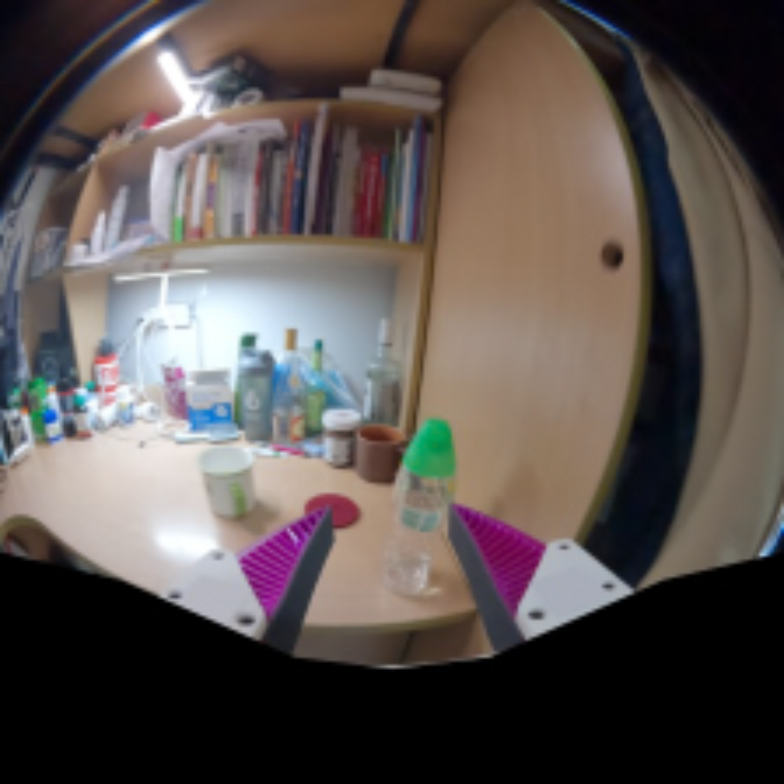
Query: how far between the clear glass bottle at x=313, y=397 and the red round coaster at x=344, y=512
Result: 324 millimeters
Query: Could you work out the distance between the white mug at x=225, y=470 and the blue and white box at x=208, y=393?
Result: 307 millimeters
